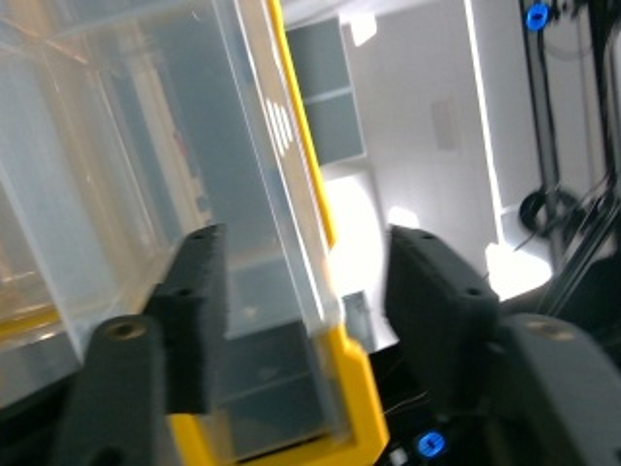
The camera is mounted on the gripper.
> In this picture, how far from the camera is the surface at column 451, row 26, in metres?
2.25
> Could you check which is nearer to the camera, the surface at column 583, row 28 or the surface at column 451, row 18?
surface at column 583, row 28
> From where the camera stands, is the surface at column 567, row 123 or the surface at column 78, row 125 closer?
surface at column 78, row 125
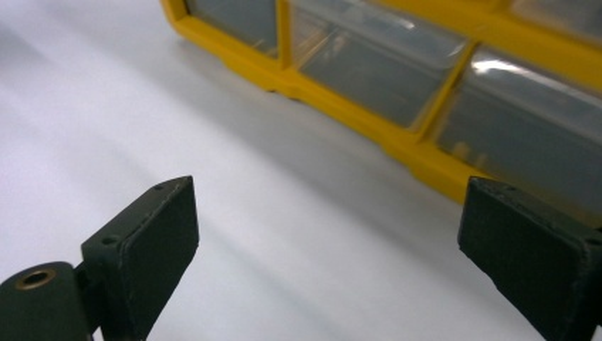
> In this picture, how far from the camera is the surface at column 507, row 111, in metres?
0.16
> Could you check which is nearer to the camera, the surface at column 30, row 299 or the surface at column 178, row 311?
surface at column 30, row 299
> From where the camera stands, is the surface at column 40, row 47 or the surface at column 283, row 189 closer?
surface at column 283, row 189
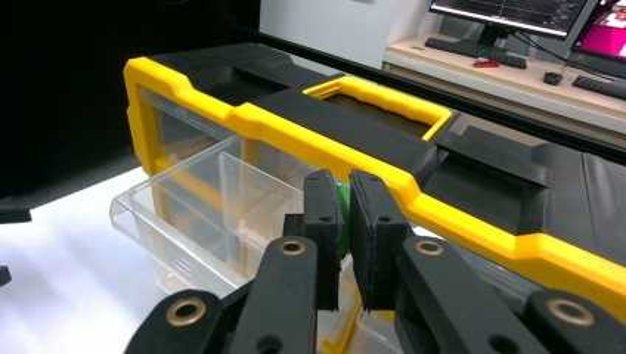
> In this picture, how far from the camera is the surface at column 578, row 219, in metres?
0.16
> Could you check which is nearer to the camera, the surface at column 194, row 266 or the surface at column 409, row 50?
surface at column 194, row 266
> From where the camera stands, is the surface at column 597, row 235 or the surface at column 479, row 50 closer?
surface at column 597, row 235
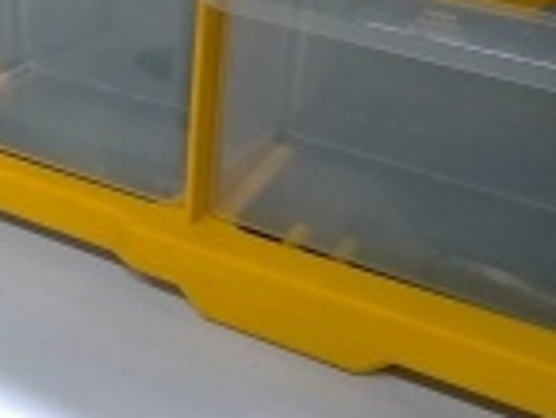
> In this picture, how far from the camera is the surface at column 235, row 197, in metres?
0.24
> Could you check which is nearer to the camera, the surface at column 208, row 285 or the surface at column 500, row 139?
surface at column 500, row 139
